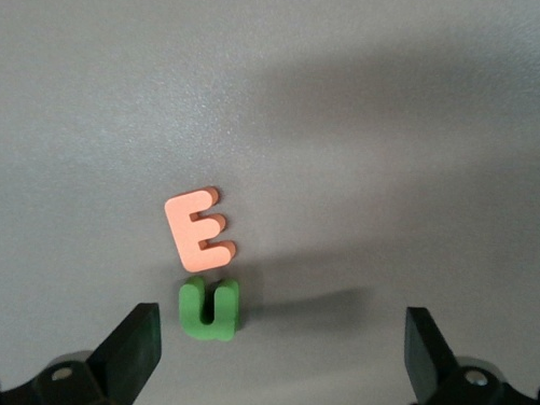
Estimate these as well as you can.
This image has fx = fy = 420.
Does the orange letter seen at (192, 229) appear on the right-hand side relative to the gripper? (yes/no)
No.
